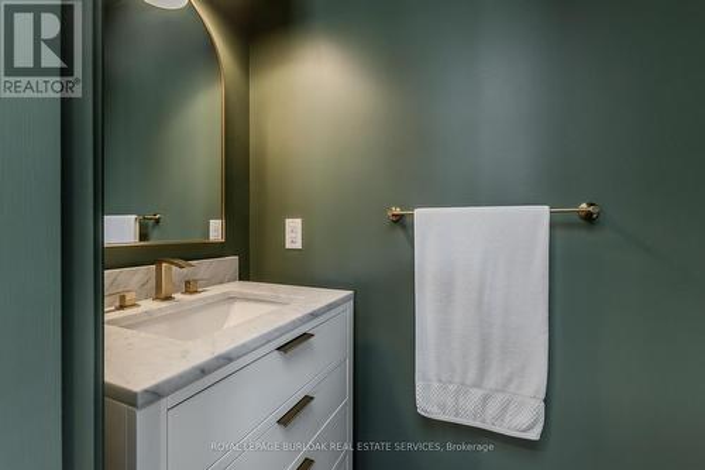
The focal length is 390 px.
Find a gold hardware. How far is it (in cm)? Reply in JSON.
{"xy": [581, 211], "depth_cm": 116.7}
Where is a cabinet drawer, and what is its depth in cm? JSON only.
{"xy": [296, 428], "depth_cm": 104.9}
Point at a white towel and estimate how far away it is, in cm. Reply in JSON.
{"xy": [482, 316], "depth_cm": 124.4}
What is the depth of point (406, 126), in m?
1.378
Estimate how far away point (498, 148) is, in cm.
127.1
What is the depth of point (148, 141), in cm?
126.7
